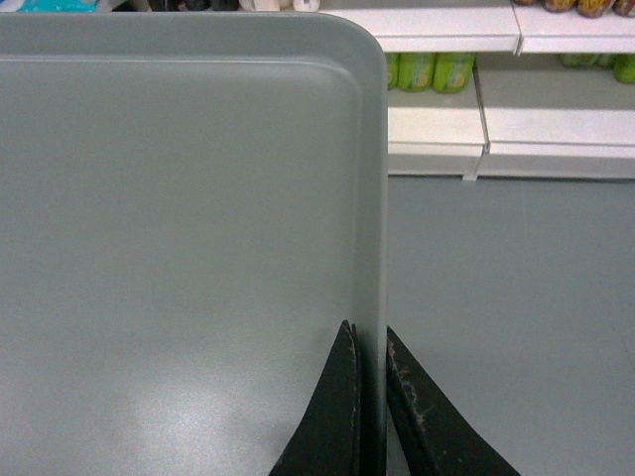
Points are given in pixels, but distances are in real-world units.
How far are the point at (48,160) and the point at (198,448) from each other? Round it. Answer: ~11 centimeters
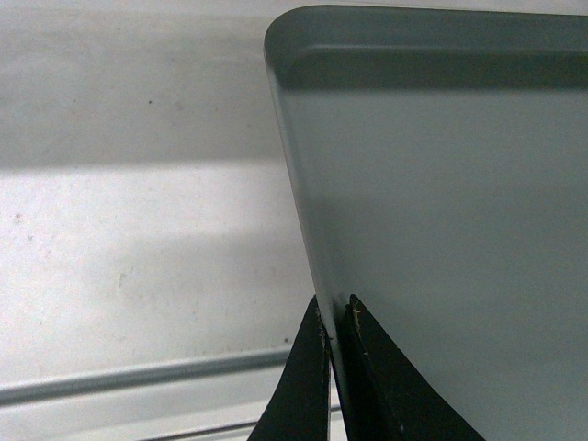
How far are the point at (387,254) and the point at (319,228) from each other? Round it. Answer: ~2 centimeters
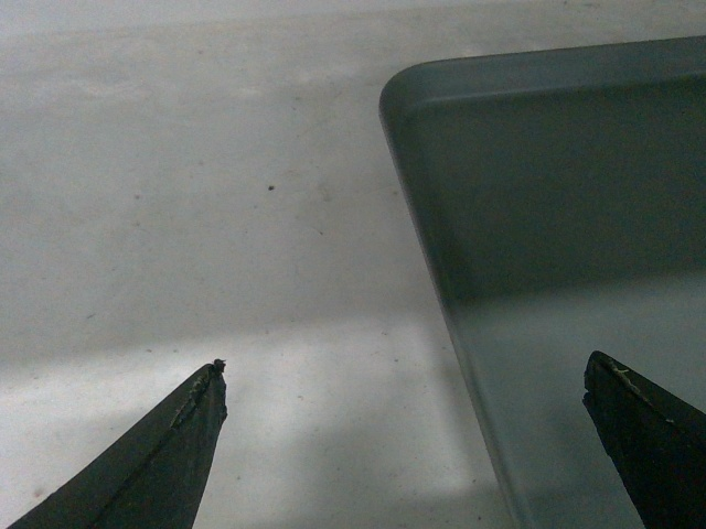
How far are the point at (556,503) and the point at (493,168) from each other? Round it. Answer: ~13 centimeters
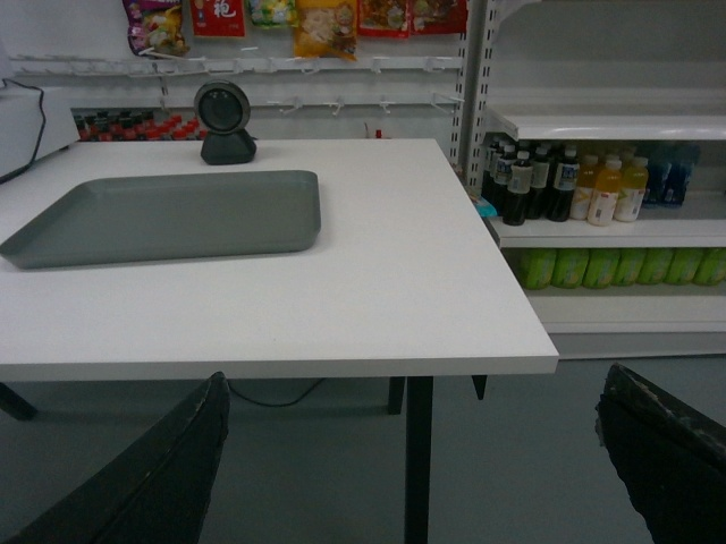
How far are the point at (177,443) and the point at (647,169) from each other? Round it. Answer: ~153 centimeters
